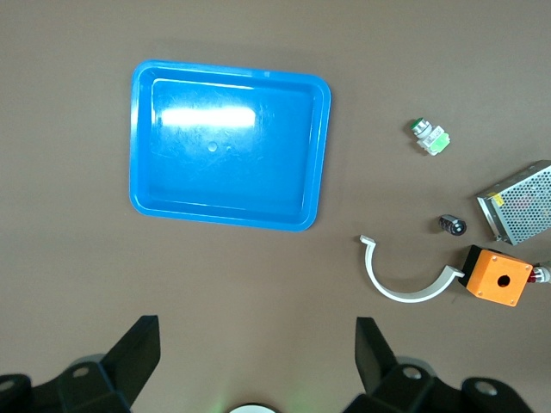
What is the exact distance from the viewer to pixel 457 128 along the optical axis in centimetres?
57.7

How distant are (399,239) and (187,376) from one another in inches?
19.97

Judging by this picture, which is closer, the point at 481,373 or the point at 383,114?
the point at 383,114

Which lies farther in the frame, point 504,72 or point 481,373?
point 481,373

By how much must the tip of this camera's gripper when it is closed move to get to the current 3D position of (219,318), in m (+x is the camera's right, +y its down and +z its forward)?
(-0.105, 0.152, 0.493)

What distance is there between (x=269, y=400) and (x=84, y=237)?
0.494m

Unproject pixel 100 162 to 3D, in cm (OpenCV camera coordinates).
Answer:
(-32.6, -8.8, 60.8)

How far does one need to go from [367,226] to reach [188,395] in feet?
1.661

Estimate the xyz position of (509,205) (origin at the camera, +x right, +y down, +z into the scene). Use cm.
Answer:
(39.3, -0.9, 56.3)

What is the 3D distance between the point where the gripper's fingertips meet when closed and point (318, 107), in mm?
467

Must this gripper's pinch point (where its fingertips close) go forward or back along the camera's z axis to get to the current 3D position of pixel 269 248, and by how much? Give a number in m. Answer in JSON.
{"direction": "forward", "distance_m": 0.463}

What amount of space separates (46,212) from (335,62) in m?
0.597

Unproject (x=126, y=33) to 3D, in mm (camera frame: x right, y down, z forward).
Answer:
(-260, -302, 566)

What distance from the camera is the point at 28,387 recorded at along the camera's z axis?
0.333 feet

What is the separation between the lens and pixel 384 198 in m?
0.604

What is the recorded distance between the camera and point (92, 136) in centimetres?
60.0

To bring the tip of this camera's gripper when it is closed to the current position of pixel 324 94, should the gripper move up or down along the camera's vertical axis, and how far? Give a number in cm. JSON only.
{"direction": "up", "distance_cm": 25.3}

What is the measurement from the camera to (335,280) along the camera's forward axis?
635 mm

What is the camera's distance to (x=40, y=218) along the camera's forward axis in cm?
63.2

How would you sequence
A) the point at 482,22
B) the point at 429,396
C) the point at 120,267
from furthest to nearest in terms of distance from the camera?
the point at 120,267
the point at 482,22
the point at 429,396

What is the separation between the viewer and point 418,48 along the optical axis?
555mm

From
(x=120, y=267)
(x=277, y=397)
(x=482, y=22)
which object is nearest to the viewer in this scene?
(x=482, y=22)

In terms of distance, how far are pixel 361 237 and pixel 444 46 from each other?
1.155 ft

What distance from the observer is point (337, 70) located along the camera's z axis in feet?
1.858

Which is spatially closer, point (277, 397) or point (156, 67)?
point (156, 67)

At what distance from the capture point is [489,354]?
2.144 feet

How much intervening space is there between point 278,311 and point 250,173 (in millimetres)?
274
